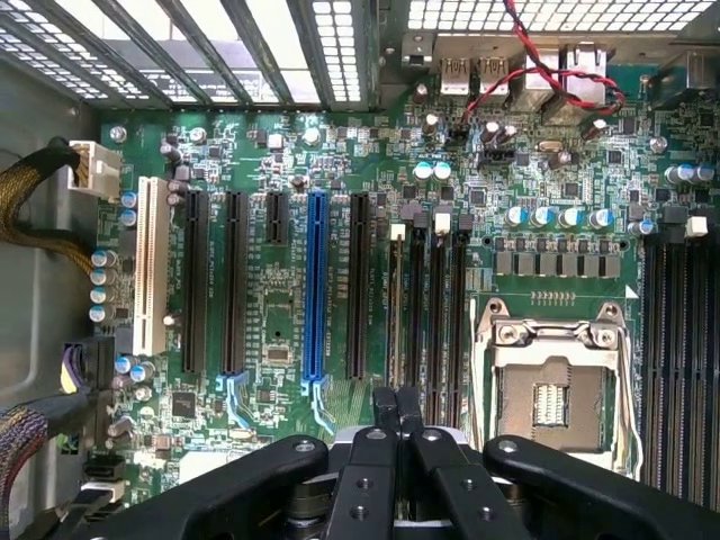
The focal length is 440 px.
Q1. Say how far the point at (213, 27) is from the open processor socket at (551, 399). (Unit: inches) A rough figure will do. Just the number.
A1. 8

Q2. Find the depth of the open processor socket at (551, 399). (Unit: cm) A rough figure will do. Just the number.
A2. 21

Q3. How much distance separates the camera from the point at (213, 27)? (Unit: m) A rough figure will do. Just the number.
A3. 0.15

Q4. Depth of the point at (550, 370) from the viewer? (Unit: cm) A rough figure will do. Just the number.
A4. 21

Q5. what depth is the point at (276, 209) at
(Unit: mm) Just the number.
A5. 214

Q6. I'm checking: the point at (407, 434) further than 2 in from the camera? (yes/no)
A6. Yes

